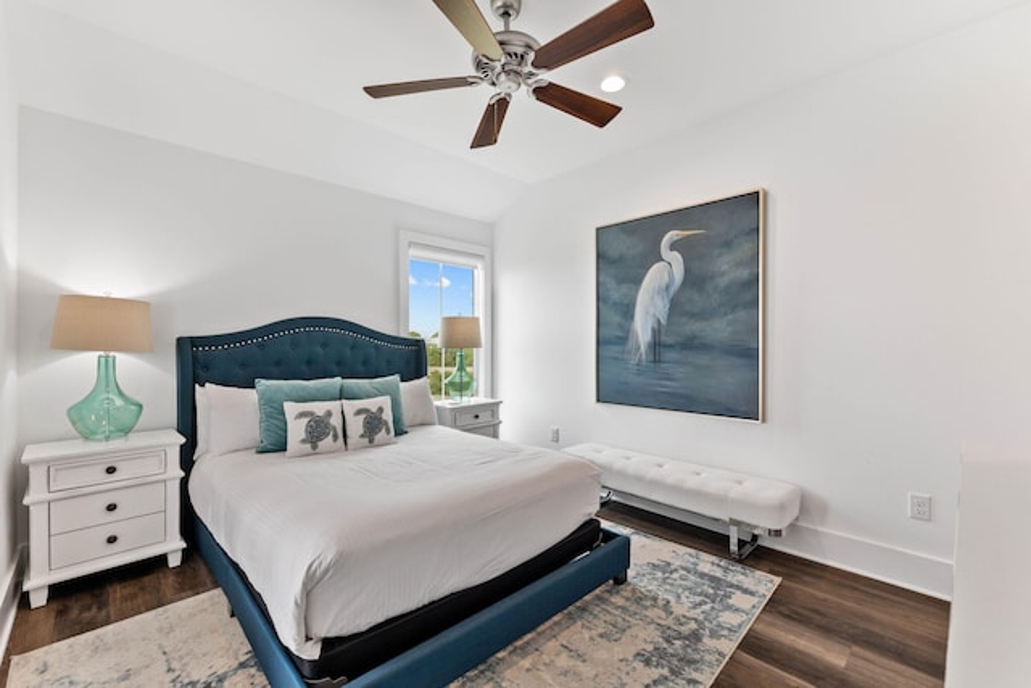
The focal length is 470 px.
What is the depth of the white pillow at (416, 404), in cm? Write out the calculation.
Edge pixels: (414, 379), (423, 426)
Real span ≈ 36.0 cm
Span in the image = √((423 − 414)² + (426 − 379)²) = 48 px
Distance = focal length × real span ÷ span in the image = 470 × 36.0 ÷ 48 = 352.5 cm
